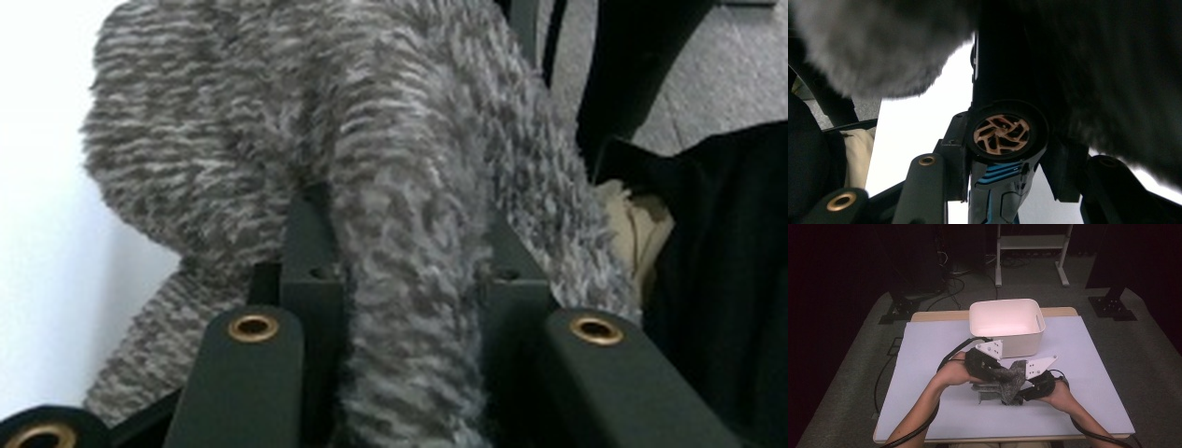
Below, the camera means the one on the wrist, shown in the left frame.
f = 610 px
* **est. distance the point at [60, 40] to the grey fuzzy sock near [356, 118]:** 30cm
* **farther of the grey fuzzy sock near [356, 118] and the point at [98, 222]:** the point at [98, 222]
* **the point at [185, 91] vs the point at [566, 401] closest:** the point at [566, 401]
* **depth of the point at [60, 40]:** 31cm
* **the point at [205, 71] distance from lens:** 11cm
